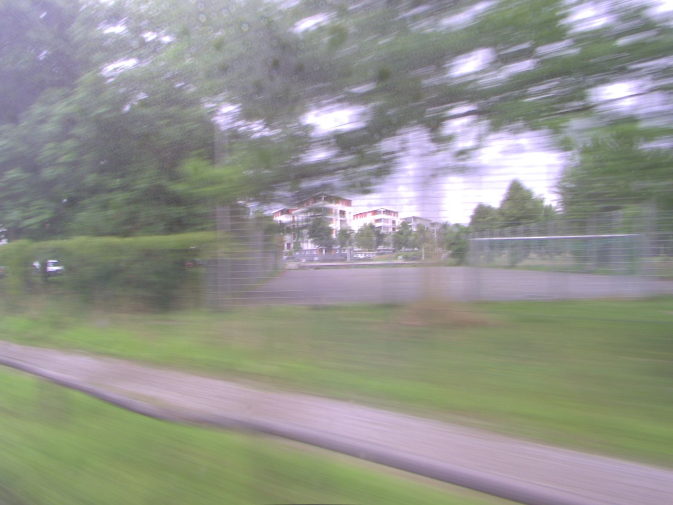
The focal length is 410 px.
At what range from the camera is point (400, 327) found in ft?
26.5

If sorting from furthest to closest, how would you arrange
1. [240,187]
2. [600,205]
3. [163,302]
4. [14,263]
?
[600,205] → [163,302] → [14,263] → [240,187]

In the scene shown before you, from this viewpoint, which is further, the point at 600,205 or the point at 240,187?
the point at 600,205

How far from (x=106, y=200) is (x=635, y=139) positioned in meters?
13.0

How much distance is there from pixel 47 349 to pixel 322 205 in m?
5.63

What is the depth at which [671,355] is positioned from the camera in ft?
20.3

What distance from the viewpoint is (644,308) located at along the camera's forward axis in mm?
11311

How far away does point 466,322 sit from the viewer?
26.8ft

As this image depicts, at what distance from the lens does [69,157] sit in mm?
11590

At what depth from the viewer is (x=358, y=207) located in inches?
498

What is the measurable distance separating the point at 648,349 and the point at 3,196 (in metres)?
17.4

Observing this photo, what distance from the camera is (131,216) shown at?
39.1 feet

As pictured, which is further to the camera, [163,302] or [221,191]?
[163,302]

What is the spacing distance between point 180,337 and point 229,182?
2.78 m

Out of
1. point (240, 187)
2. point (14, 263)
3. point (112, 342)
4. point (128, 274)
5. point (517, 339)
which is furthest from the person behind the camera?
point (128, 274)

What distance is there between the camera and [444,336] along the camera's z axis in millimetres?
7330

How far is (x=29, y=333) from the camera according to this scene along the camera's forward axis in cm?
768

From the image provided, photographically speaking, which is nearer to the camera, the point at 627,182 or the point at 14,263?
the point at 627,182

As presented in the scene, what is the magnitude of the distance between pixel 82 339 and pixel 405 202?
922 centimetres

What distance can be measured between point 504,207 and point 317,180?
4280 centimetres

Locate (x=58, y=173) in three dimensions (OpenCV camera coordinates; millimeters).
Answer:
(-8381, -2290, 12002)

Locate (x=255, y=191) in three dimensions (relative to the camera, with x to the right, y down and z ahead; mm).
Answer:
(-1593, -1157, 8051)

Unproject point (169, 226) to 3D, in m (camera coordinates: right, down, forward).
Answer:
(-5.80, -0.88, 14.01)
